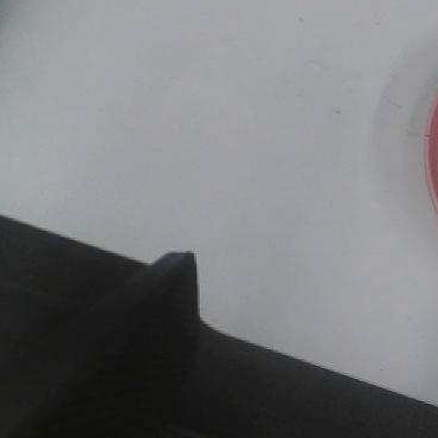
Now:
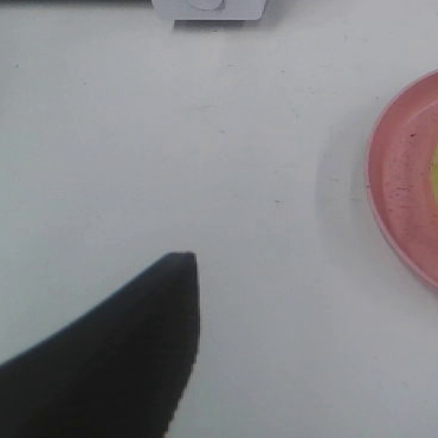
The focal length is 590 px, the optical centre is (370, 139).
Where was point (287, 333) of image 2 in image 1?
[319, 241]
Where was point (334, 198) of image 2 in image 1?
[392, 124]
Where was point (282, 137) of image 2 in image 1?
[358, 43]
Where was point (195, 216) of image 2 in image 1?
[260, 103]
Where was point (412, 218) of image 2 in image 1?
out of view
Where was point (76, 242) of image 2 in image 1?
[149, 96]
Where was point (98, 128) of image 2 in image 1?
out of view
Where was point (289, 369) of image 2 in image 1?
[313, 274]
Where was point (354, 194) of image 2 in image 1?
[412, 126]
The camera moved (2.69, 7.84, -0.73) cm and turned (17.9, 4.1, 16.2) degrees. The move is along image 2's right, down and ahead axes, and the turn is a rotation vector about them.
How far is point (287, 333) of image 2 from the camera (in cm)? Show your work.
Same point in image 1: (319, 241)
Lens distortion: small
Corrected for the turn = (319, 241) rotated by (-17.9, -4.1, -16.2) degrees = (331, 467)
Disparity in y = 467 − 333 = 134 px
Pixels from centre = 467 − 139 = 328 px
Depth = (focal length × move down − pixels from centre × move ahead) ÷ disparity = (590 × 7.84 − 328 × (-0.73)) ÷ 134 = (4625.6 − (-239.44)) ÷ 134 = 4865.04 ÷ 134 = 36.3 cm
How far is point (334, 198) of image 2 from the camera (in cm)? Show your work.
Same point in image 1: (392, 124)
Lens distortion: small
Corrected for the turn = (392, 124) rotated by (-17.9, -4.1, -16.2) degrees = (372, 311)
Disparity in y = 311 − 198 = 113 px
Pixels from centre = 311 − 139 = 172 px
Depth = (focal length × move down − pixels from centre × move ahead) ÷ disparity = (590 × 7.84 − 172 × (-0.73)) ÷ 113 = (4625.6 − (-125.56)) ÷ 113 = 4751.16 ÷ 113 = 42.0 cm
